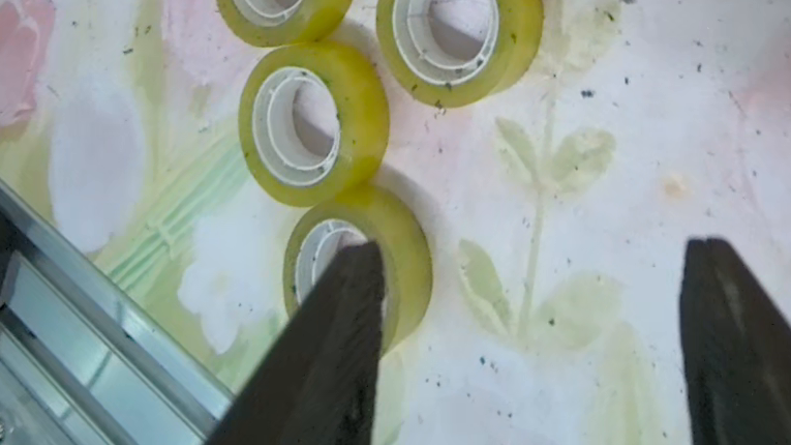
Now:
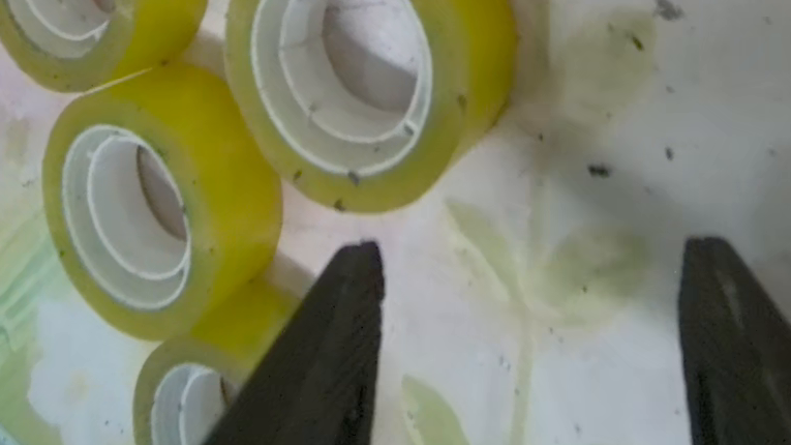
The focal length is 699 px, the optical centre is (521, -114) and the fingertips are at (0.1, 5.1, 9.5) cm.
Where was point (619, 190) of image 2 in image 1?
[598, 105]
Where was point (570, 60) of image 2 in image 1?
[573, 29]
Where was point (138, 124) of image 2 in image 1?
[311, 65]
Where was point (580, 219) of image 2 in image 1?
[575, 125]
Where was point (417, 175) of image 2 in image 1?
[484, 84]
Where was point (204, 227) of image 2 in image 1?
[348, 128]
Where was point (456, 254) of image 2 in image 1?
[500, 153]
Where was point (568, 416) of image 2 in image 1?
[563, 253]
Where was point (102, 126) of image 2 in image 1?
[287, 68]
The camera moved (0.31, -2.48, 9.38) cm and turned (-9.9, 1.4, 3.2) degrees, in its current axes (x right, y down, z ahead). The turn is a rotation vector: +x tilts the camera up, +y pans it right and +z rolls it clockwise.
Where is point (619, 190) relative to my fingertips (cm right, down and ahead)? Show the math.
Match in image 1: (598, 105)
Lens distortion: small
Corrected for the turn = (598, 105) rotated by (9.9, -1.4, -3.2) degrees = (587, -26)
Parallax in y = -26 − 190 = -216 px
Pixels from centre = -26 − (-114) = 88 px
Depth = (focal length × move down − pixels from centre × move ahead) / parallax = (699 × (-2.48) − 88 × 9.38) / (-216) = (-1733.52 − 825.44) / (-216) = -2558.96 / (-216) = 11.8 cm
Right of the camera ≈ 1.7 cm
Down from the camera ≈ 4.8 cm
Offset = (right, down, depth) − fingertips = (1.7, 4.8, 11.8) − (0.1, 5.1, 9.5) = (1.6, -0.3, 2.3) cm
If I closed now, would that point be between the fingertips? no
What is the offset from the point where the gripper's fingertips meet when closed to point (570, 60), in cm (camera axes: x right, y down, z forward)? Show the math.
Match in image 1: (573, 29)
Lens distortion: small
Corrected for the turn = (573, 29) rotated by (9.9, -1.4, -3.2) degrees = (559, -96)
Parallax in y = -96 − 60 = -156 px
Pixels from centre = -96 − (-114) = 18 px
Depth = (focal length × move down − pixels from centre × move ahead) / parallax = (699 × (-2.48) − 18 × 9.38) / (-156) = (-1733.52 − 168.84) / (-156) = -1902.36 / (-156) = 12.2 cm
Right of the camera ≈ 0.8 cm
Down from the camera ≈ 2.8 cm
Offset = (right, down, depth) − fingertips = (0.8, 2.8, 12.2) − (0.1, 5.1, 9.5) = (0.7, -2.3, 2.7) cm
If I closed now, would that point be between the fingertips? no
